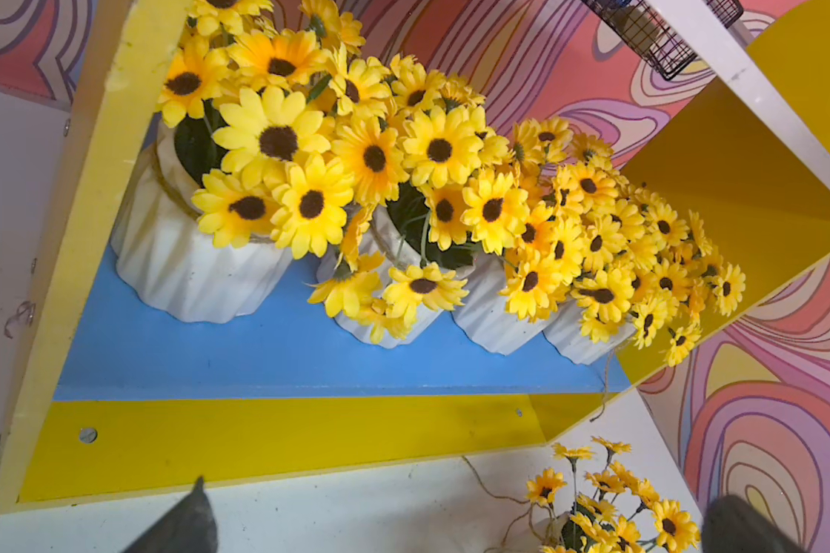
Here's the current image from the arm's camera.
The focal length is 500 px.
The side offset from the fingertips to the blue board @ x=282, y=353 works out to 0.104 m to the left.
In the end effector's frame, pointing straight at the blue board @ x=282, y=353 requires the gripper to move down.
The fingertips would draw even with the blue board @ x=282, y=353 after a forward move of 0.175 m.
